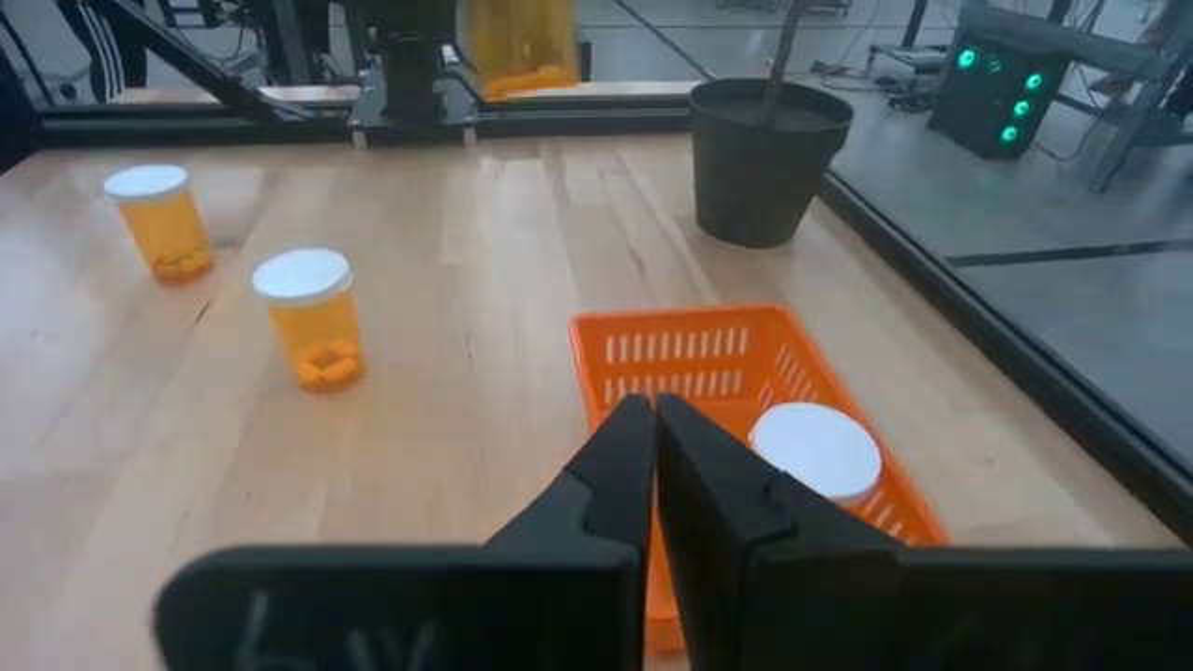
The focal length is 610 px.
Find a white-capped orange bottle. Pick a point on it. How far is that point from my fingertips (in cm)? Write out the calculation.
Where the fingertips would meet: at (654, 437), depth ≈ 10.9 cm
White-capped orange bottle: at (304, 278), depth ≈ 30.0 cm
Forward = object depth − fingertip depth = 30.0 − 10.9 = 19.1 cm
Right of the fingertips ≈ -15.5 cm
Down from the fingertips ≈ -4.6 cm
Distance = √(forward² + right² + down²) = √(19.1² + (-15.5)² + (-4.6)²) = 25.0 cm
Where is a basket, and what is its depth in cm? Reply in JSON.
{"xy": [731, 356], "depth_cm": 31.8}
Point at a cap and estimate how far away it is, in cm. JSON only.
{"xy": [142, 183], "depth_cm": 36.7}
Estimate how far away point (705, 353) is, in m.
0.31
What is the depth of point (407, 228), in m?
0.47
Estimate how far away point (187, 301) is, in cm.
38.2
